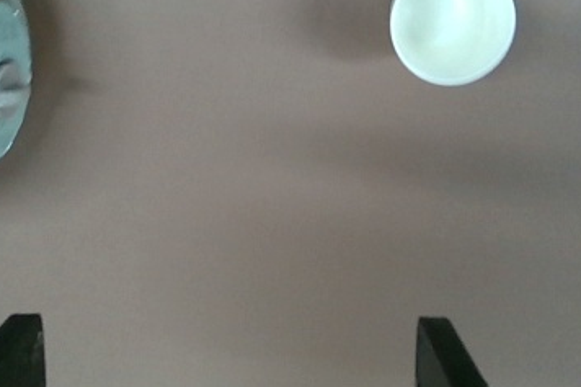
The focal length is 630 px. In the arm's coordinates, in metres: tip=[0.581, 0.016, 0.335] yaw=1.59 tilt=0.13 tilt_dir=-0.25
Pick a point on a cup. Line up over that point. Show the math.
Cup: at (454, 7)
Where the gripper would land: (270, 100)
Offset right in the image ~ 0.137 m
Offset up in the image ~ 0.068 m
Image right, in the arm's axes = (cos(yaw), sin(yaw)) = (cos(1.59), sin(1.59)) = (-0.019, 1.000)
Image up, in the arm's axes = (-sin(yaw), cos(yaw)) = (-1.000, -0.019)
Move = offset right * image right + offset up * image up = 0.137 * (-0.019, 1.000) + 0.068 * (-1.000, -0.019) = (-0.071, 0.136) m
Goal = tip + move = (0.581, 0.016) + (-0.071, 0.136) = (0.510, 0.152) m
Length of the move = sqrt((-0.071)**2 + 0.136**2) = 0.153 m
Lined up already (within 0.02 m)? 0.153 >= 0.02, so no
